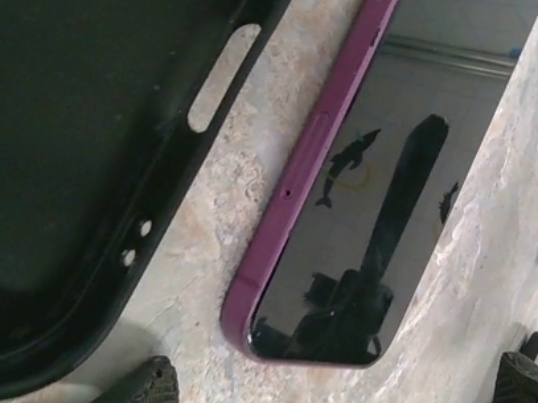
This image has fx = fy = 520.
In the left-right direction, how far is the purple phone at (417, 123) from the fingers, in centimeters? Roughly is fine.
Roughly 2 cm right for the purple phone at (417, 123).
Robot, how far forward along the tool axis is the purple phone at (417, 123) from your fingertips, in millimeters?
54 mm.
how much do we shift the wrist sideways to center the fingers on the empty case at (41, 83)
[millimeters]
Estimate: 35 mm left.
